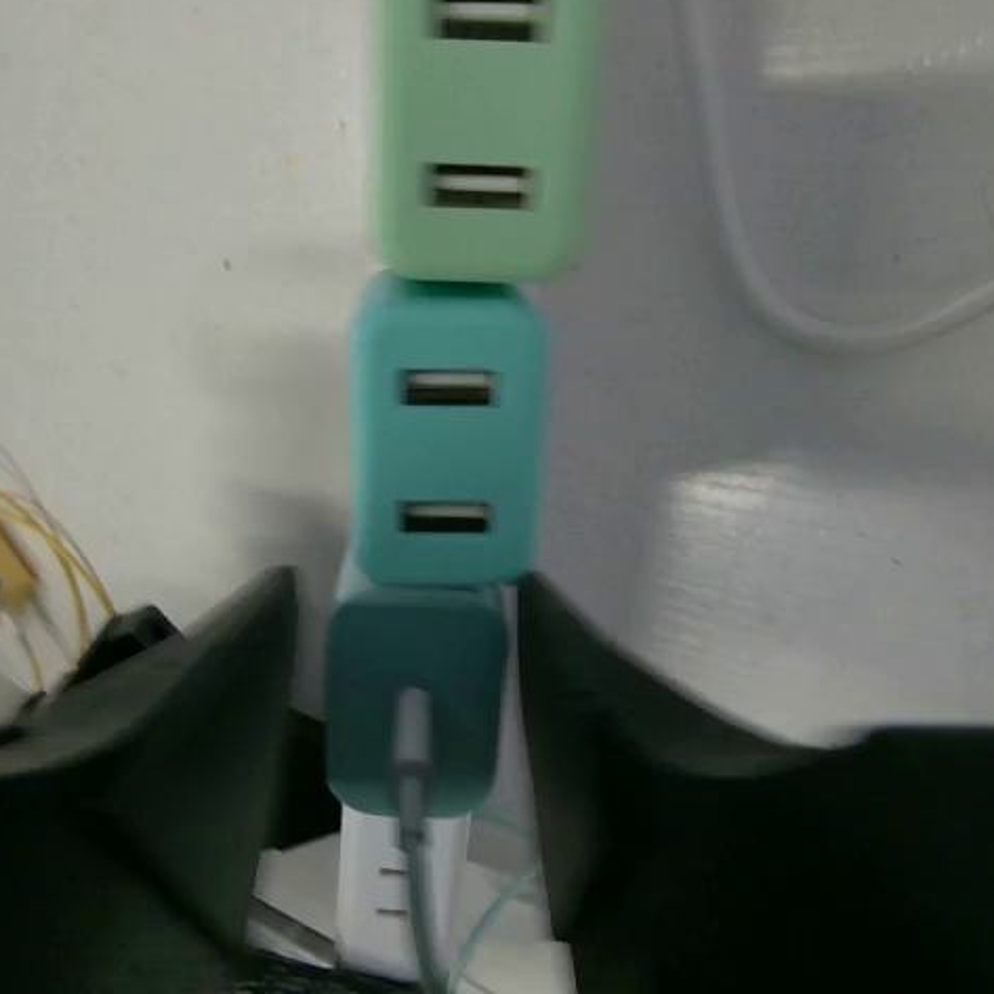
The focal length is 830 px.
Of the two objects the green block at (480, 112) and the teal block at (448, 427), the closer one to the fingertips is the teal block.
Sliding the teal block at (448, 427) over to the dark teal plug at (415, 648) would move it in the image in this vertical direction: down.
